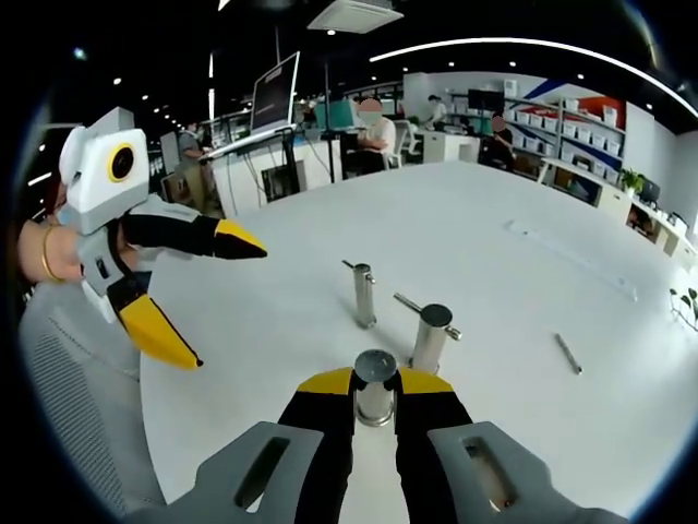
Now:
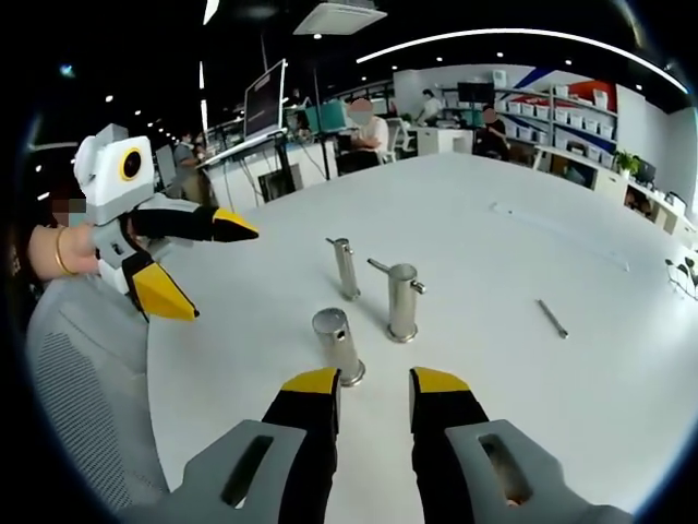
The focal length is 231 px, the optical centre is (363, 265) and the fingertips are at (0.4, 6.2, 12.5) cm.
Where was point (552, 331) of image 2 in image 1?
[568, 367]
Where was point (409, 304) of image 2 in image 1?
[437, 345]
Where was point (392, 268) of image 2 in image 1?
[424, 308]
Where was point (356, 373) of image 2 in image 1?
[384, 413]
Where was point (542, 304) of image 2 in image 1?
[559, 338]
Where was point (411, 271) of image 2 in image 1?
[447, 315]
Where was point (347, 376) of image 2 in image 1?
[375, 414]
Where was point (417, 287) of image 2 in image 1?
[451, 333]
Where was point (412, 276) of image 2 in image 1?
[448, 321]
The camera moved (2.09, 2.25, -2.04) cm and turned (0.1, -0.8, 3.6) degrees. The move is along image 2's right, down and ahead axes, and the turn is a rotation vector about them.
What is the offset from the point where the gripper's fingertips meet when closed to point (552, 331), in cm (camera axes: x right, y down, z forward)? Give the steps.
Match in image 1: (568, 367)
Lens distortion: too large to triangulate
Depth ≈ 15.4 cm
Right of the camera ≈ 17.6 cm
Down from the camera ≈ 6.0 cm
From the fingertips = (right, down, depth) − fingertips = (17.6, 6.0, 15.4) − (0.4, 6.2, 12.5) = (17.2, -0.2, 2.9) cm
Between the fingers? no
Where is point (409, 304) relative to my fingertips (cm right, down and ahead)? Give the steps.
Match in image 1: (437, 345)
Lens distortion: too large to triangulate
Depth ≈ 15.4 cm
Right of the camera = (x − centre x) × depth / focal length = (409 − 363) × 15.4 / 231 = 3.1 cm
Down from the camera = (y − centre y) × depth / focal length = (304 − 265) × 15.4 / 231 = 2.6 cm
From the fingertips = (right, down, depth) − fingertips = (3.1, 2.6, 15.4) − (0.4, 6.2, 12.5) = (2.7, -3.6, 2.9) cm
Between the fingers? no
